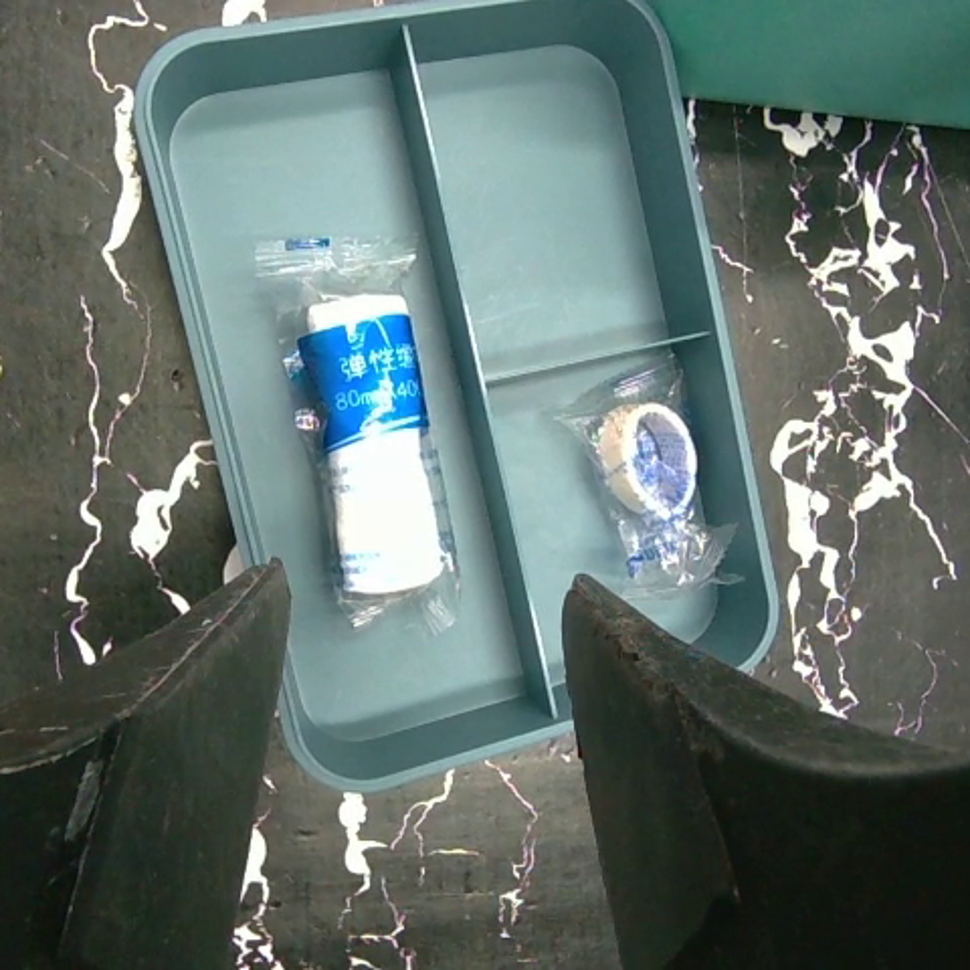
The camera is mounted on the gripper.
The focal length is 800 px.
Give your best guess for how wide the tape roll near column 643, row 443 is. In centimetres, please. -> 3.1 cm
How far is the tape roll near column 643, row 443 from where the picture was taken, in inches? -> 9.7 in
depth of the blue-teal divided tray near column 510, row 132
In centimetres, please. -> 25.2 cm
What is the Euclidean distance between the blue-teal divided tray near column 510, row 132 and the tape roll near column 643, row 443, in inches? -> 4.3 in
